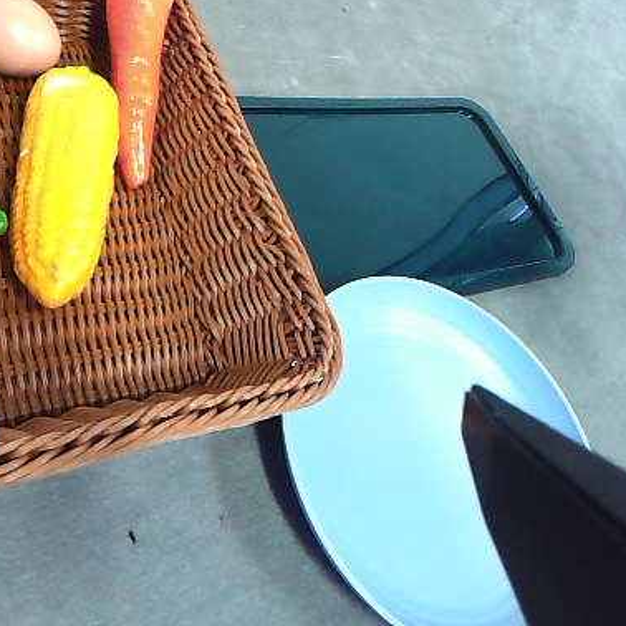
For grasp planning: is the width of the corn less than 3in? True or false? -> True
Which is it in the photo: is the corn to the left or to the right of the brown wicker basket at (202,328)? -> Left
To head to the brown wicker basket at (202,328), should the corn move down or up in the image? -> Down
